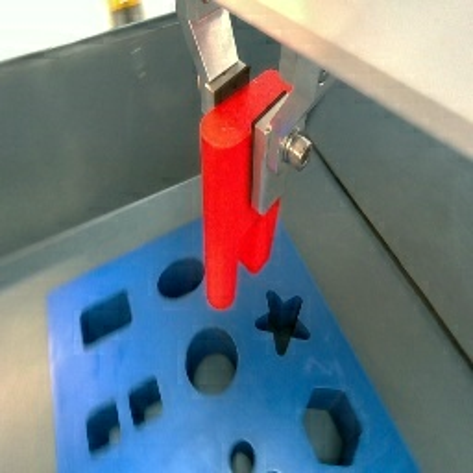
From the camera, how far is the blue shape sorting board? Around 24.6 cm.
